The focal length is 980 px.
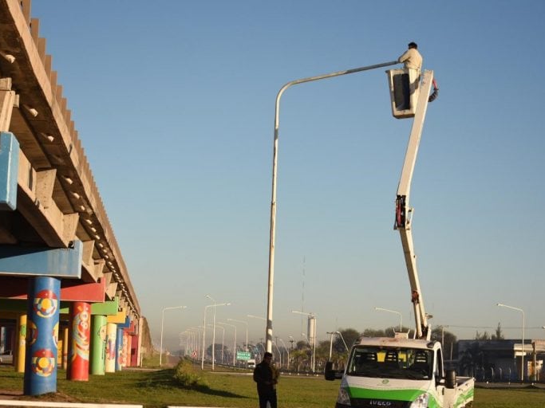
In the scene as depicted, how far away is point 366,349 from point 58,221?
9.58 meters

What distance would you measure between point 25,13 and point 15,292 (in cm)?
2240

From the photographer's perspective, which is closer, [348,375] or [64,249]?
[348,375]

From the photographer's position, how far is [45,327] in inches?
1166

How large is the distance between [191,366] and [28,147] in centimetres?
2904

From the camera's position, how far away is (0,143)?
16186 millimetres

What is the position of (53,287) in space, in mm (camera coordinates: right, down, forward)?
(-6604, 2519, 29507)

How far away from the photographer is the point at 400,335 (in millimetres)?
23160

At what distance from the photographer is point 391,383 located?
2056cm

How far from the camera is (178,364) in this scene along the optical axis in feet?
166

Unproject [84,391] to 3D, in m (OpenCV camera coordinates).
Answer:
(-6.61, 6.63, 34.46)

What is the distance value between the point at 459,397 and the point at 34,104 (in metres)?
13.1

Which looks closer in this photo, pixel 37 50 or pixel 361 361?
pixel 37 50

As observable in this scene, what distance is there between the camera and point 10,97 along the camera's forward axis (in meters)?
16.4

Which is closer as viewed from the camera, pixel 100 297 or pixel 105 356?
pixel 100 297

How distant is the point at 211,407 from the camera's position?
91.1ft

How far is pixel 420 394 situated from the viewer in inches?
794

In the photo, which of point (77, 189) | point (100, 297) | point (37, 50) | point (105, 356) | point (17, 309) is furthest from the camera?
point (105, 356)

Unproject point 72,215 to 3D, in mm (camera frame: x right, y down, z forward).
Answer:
(-5887, 340, 28718)

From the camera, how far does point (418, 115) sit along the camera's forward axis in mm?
24902

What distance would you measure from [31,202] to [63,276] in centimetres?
748

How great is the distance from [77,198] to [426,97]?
9.71 meters

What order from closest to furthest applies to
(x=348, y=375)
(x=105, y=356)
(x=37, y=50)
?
(x=37, y=50)
(x=348, y=375)
(x=105, y=356)
